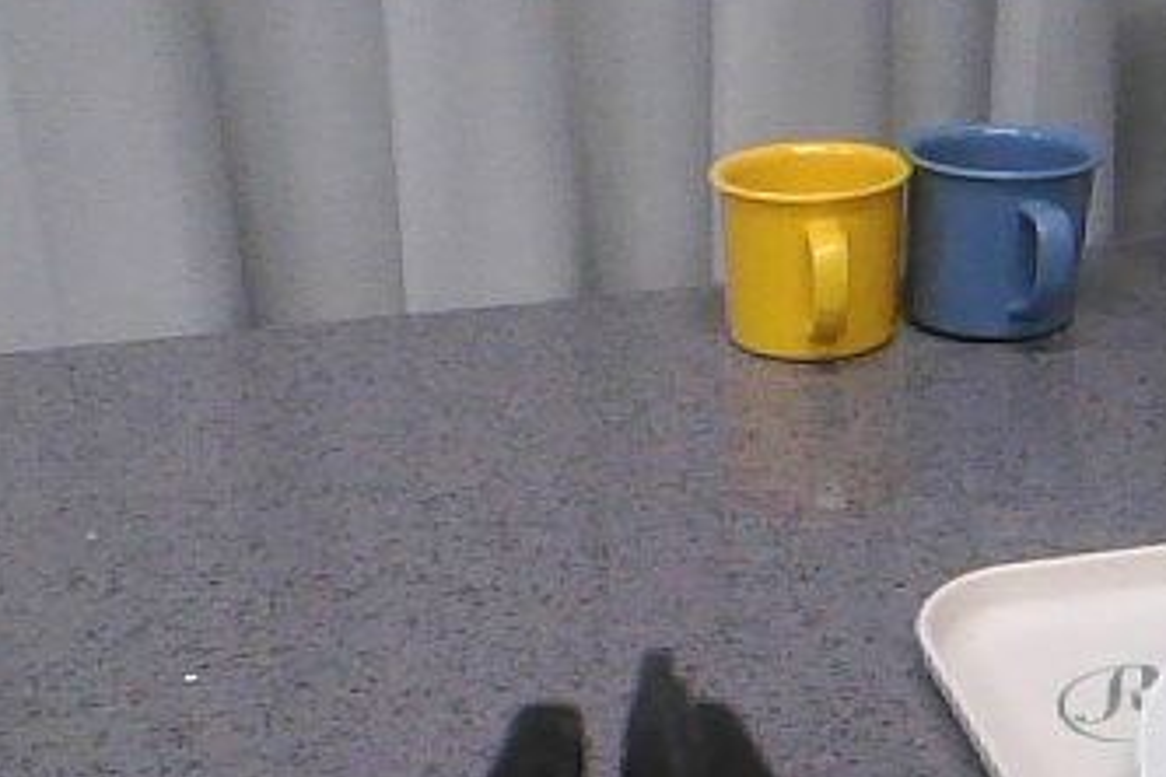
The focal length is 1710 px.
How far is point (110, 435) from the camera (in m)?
0.631
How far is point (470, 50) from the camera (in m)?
0.698
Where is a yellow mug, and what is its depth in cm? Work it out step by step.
Position in the image: (814, 211)
Endpoints: (726, 250), (901, 250)
Apparent size = 901 - 726 = 175 px
Actual size: about 6.7 cm
Depth = focal length * actual size / apparent size = 1710 * 6.7 / 175 = 65.5 cm
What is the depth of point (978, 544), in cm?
52.0
